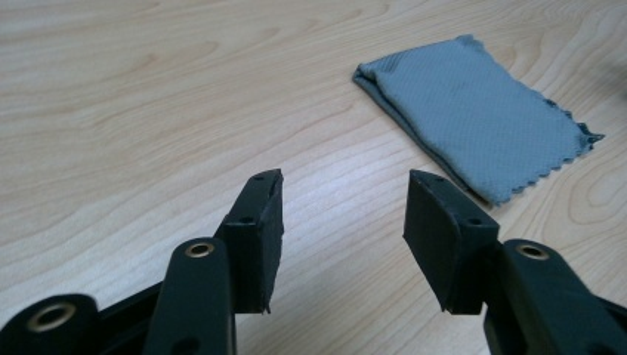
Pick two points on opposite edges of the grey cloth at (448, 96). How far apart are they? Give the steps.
True size: about 12.6 cm
Edge pixels: (394, 55), (547, 173)
Apparent size = sqrt((547 - 394)^2 + (173 - 55)^2) = 193 px
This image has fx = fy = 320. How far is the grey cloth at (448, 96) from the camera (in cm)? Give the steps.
Distance from the camera = focal length * true size / apparent size = 320 * 12.6 / 193 = 20.9 cm
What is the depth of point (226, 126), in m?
0.180
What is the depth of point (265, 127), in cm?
18.4
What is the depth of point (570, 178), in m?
0.196
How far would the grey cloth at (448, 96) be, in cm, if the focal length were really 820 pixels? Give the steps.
Distance from the camera = focal length * true size / apparent size = 820 * 12.6 / 193 = 53.5 cm
